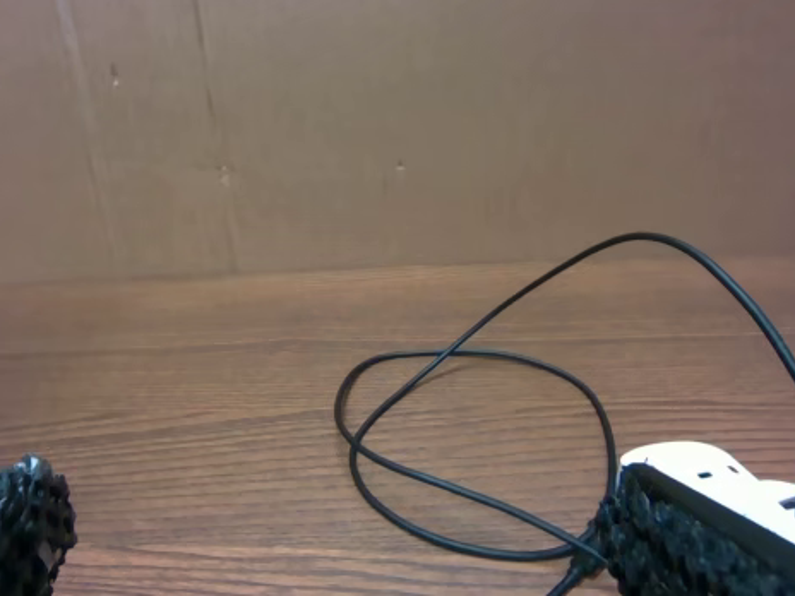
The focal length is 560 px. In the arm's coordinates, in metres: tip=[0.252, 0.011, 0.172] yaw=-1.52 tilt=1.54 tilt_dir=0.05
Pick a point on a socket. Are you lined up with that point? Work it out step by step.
Socket: at (763, 504)
Spot straight below the gripper: below the picture
Offset right in the picture ≈ 0.172 m
Offset up in the picture ≈ 0.104 m
Picture right, in the arm's axes = (cos(yaw), sin(yaw)) = (cos(-1.52), sin(-1.52)) = (0.051, -0.999)
Picture up, in the arm's axes = (-sin(yaw), cos(yaw)) = (0.999, 0.051)
Move = offset right × picture right + offset up × picture up = 0.172 × (0.051, -0.999) + 0.104 × (0.999, 0.051) = (0.113, -0.167) m
Goal = tip + move = (0.252, 0.011) + (0.113, -0.167) = (0.365, -0.156) m
Distance to move = √(0.113² + (-0.167)²) = 0.202 m
Lined up (within 0.02 m)? 0.202 ≥ 0.02, so no
